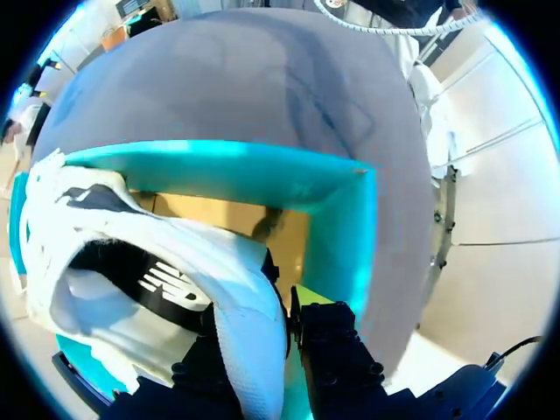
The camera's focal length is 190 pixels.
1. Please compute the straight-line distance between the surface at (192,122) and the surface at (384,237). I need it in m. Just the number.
0.336
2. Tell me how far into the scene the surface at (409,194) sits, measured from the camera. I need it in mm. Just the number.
246
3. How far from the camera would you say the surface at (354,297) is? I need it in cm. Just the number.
8.7
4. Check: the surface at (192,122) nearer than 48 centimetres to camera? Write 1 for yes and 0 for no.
1
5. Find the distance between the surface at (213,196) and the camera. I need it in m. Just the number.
0.208
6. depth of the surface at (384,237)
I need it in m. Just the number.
0.235
